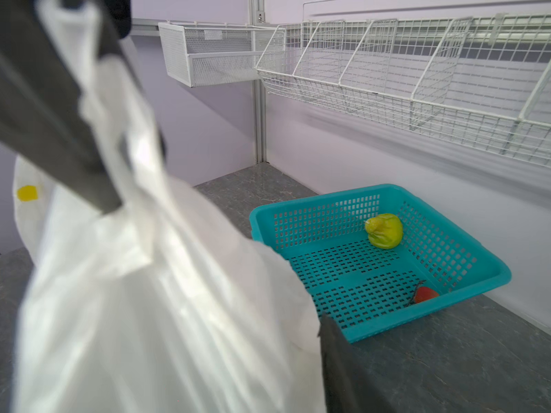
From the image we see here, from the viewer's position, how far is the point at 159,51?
0.554m

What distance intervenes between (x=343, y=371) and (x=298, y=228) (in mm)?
428

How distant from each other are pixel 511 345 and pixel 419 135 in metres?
0.359

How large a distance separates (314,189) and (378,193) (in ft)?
0.801

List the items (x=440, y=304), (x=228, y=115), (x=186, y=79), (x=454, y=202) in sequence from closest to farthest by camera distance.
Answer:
(x=440, y=304)
(x=454, y=202)
(x=186, y=79)
(x=228, y=115)

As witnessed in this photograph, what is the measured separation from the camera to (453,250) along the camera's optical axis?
40.9cm

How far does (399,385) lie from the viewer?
0.321 metres

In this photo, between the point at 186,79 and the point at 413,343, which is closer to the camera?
the point at 413,343

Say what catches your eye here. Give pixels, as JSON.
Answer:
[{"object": "bag", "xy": [159, 286]}]

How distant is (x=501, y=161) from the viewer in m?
0.377

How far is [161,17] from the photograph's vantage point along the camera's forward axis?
1.734 feet

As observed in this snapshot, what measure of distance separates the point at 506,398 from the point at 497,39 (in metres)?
0.455

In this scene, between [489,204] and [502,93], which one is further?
[489,204]

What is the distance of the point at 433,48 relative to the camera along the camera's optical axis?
38.0cm

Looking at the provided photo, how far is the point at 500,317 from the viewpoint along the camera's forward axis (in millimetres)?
394

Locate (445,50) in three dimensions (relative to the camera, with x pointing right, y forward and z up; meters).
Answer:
(0.281, 0.369, 0.241)

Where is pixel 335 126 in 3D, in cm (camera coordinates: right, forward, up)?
(16.0, 60.4, 19.8)

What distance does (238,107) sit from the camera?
0.757 m
